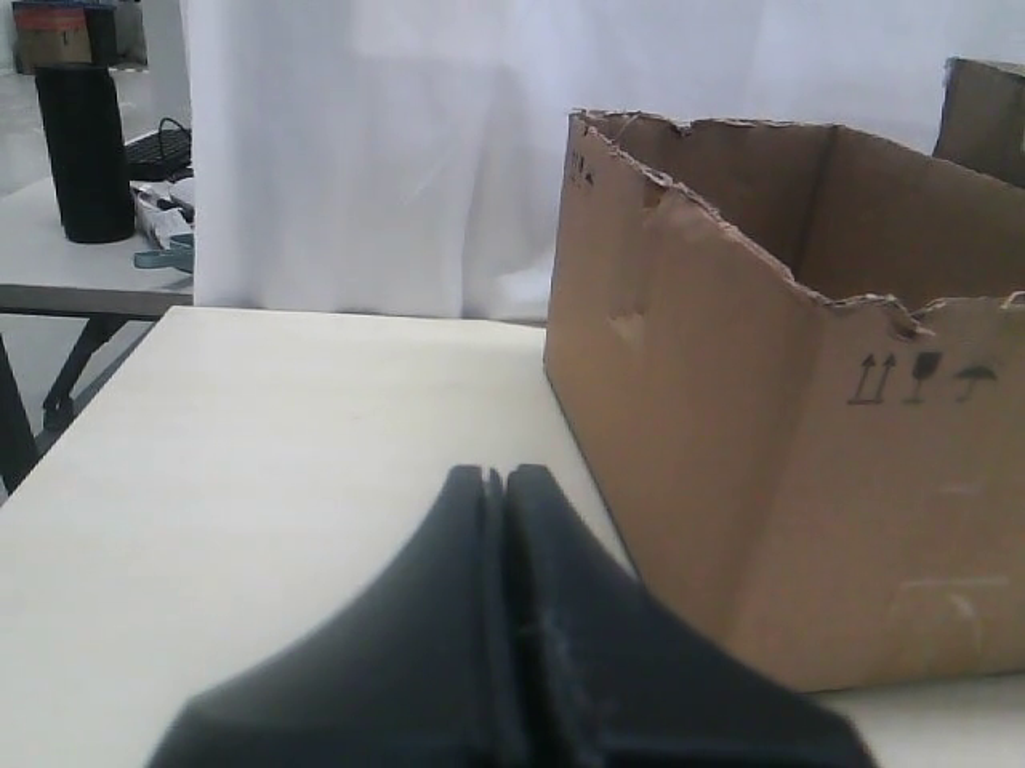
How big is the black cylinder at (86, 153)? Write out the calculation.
Physical size ≈ 18.1 cm
Endpoints: (72, 64), (101, 243)
Size in pixels = √((101 − 72)² + (243 − 64)²) = 181 px
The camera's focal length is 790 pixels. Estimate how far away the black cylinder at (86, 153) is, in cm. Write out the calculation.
Depth = focal length × physical size ÷ size in pixels = 790 × 18.1 ÷ 181 = 79.0 cm
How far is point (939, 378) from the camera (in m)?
0.280
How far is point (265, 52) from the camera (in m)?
0.599
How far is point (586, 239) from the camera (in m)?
0.503
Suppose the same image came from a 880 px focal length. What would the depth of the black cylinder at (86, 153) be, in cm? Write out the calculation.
Depth = focal length × physical size ÷ size in pixels = 880 × 18.1 ÷ 181 = 88.0 cm
